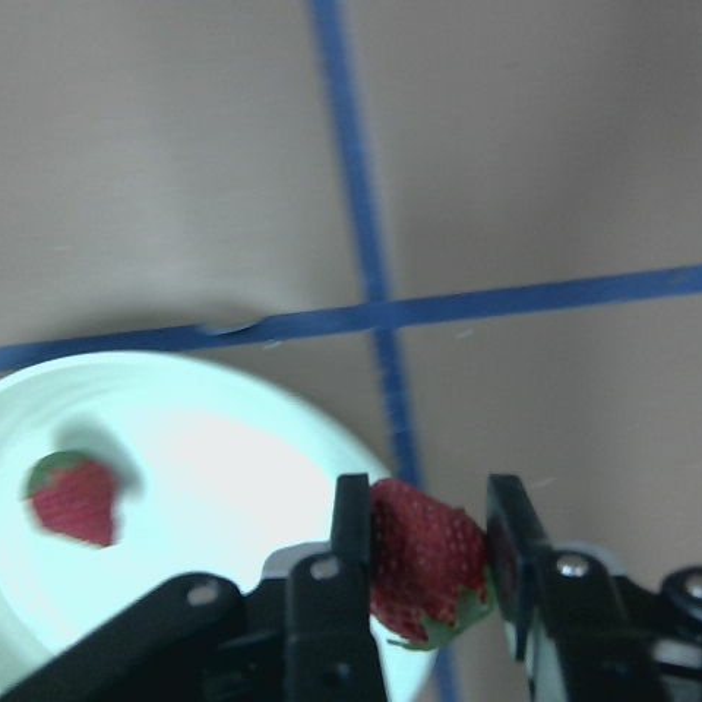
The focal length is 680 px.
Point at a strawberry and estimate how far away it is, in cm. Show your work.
Pixel: (430, 571)
Edge pixels: (432, 499), (432, 648)
Size in pixels = 648 - 499 = 149 px
Real size ≈ 3.0 cm
Distance from the camera = focal length × real size / size in pixels = 680 × 3.0 / 149 = 13.7 cm
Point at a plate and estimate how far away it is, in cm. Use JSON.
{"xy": [228, 461], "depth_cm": 25.2}
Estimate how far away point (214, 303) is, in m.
0.239
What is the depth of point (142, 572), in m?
0.274
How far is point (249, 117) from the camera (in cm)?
21.7
